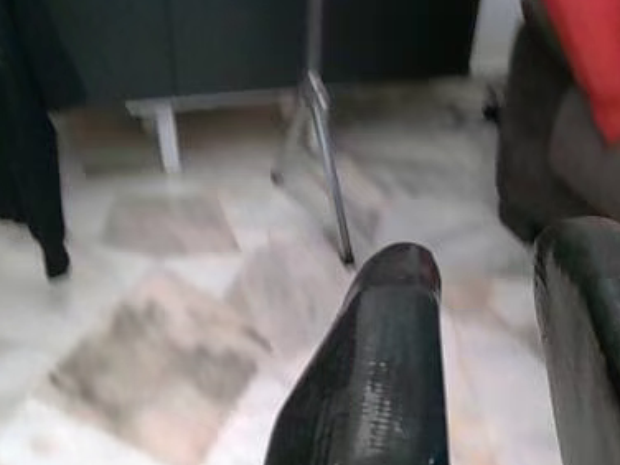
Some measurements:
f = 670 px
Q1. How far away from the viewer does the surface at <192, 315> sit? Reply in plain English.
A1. About 1.205 meters from the camera.

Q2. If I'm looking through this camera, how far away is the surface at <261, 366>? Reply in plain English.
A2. The surface at <261, 366> sits about 1.100 meters away.

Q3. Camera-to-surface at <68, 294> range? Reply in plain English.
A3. Around 1.255 meters.

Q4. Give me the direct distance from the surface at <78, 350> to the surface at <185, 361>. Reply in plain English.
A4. I get 0.179 meters.

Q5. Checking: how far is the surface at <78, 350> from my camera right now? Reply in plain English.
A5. Looks like 1.129 meters.

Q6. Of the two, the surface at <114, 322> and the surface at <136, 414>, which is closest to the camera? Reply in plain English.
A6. I'd say the surface at <136, 414>.

